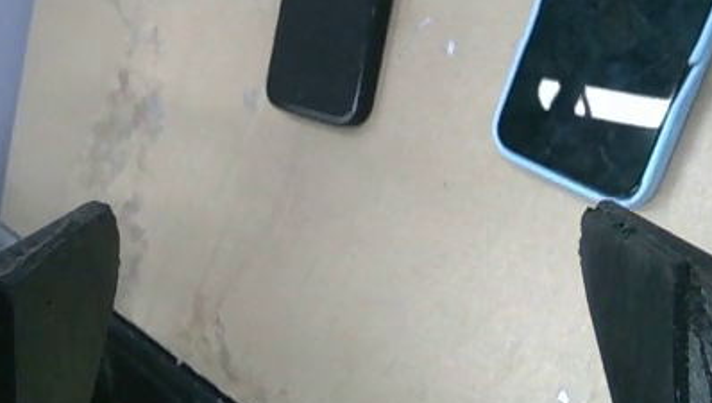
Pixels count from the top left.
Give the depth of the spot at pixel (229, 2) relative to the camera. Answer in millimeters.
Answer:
490 millimeters
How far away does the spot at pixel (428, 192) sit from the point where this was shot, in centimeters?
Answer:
38 centimeters
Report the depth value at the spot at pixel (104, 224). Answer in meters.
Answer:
0.14 meters
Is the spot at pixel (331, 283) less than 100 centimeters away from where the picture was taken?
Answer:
yes
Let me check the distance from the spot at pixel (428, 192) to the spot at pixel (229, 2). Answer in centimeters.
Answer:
20 centimeters
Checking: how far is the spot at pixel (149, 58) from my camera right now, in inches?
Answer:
22 inches
